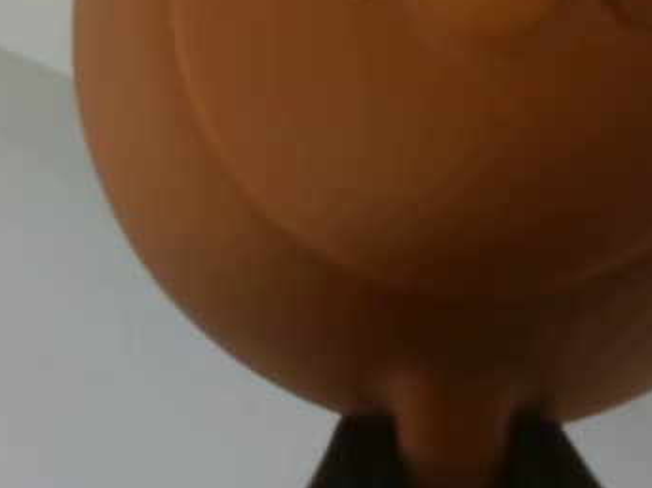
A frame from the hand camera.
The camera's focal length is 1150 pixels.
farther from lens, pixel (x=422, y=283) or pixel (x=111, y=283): pixel (x=111, y=283)
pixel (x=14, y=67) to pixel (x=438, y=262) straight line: 49.5 centimeters
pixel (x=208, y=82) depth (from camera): 10.1 centimeters
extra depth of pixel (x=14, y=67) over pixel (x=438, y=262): 46.1 centimeters
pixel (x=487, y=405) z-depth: 10.2 centimeters
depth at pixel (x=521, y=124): 9.4 centimeters
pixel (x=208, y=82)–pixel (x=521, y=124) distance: 2.8 centimeters
